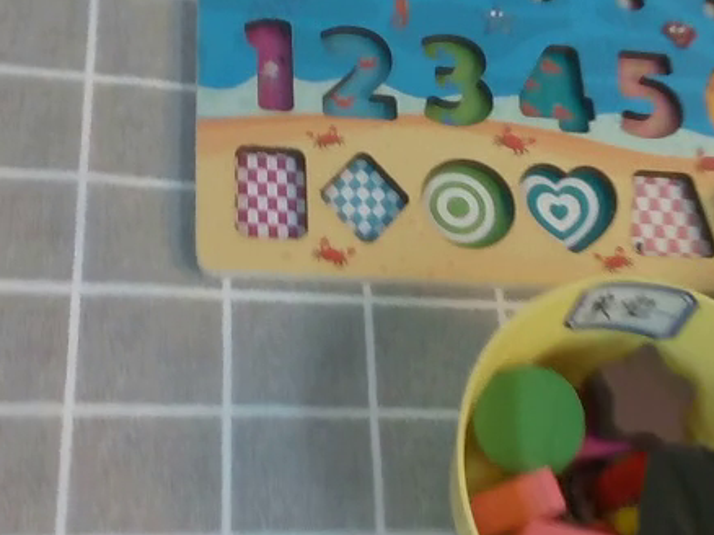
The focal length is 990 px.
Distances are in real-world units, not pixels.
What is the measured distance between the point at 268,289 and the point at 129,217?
0.175ft

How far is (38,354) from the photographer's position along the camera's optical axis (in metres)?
0.315

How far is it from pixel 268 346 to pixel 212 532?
2.51 inches

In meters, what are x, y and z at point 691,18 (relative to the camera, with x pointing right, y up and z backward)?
(0.143, 0.106, -0.431)

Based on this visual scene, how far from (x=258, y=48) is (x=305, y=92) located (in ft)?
0.086

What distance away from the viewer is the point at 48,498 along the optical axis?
297 mm

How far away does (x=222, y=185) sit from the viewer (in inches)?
13.72

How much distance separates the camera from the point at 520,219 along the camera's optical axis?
1.211ft

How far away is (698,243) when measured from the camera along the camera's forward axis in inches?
15.03

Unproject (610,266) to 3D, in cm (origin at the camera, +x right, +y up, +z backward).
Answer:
(9.4, 0.0, -36.7)

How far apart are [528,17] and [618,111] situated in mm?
54

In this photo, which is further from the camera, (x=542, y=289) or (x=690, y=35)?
(x=690, y=35)

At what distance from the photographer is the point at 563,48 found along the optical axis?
0.411 metres

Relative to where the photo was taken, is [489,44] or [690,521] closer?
[690,521]

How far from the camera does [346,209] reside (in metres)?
0.358

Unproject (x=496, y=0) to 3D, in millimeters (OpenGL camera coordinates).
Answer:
(57, 109, -413)

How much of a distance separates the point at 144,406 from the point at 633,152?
0.695ft

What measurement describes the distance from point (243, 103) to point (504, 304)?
0.119 meters

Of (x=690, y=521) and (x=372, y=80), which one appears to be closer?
(x=690, y=521)

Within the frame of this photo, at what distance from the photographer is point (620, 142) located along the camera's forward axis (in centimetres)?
39.3

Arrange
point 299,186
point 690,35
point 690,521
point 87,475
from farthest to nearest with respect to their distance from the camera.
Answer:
1. point 690,35
2. point 299,186
3. point 87,475
4. point 690,521

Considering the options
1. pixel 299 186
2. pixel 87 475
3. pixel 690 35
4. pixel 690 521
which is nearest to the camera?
pixel 690 521

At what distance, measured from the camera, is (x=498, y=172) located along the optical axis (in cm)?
37.4
